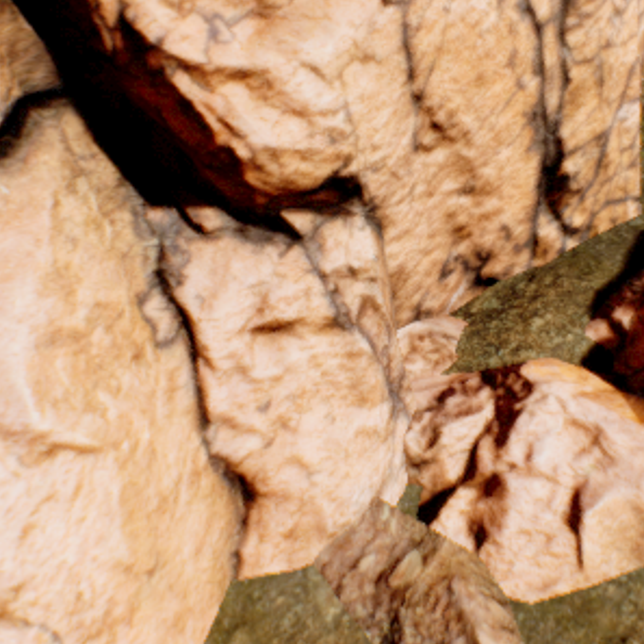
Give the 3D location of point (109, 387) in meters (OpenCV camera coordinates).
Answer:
(-3.82, 1.09, 14.43)

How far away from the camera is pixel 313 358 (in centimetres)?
1570

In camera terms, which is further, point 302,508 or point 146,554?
point 302,508

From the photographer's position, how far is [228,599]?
1574cm

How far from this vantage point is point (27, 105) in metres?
14.3

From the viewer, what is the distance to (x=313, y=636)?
15.0 m

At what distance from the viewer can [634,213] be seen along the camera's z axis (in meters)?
22.1

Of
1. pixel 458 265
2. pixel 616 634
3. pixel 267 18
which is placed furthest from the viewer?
pixel 458 265

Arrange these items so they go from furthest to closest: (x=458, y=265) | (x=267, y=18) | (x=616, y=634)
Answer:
(x=458, y=265) → (x=616, y=634) → (x=267, y=18)

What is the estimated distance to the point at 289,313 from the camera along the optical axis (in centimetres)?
1552

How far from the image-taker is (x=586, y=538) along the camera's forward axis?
1500cm

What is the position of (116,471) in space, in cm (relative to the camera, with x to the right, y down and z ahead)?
(-356, 258, 1417)

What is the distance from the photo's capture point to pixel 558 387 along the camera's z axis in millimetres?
16716

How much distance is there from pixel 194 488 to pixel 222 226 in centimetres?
536

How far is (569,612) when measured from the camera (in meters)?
14.6

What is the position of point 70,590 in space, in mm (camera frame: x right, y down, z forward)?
(-3987, 4338, 13442)

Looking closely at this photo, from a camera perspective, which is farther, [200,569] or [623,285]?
[623,285]

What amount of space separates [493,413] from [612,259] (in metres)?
7.72

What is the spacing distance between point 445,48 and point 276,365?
7722mm

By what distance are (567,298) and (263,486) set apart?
10.2 metres

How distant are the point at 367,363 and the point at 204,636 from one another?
6.05 m

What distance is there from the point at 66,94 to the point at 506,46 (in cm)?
939

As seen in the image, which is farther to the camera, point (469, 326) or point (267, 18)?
point (469, 326)
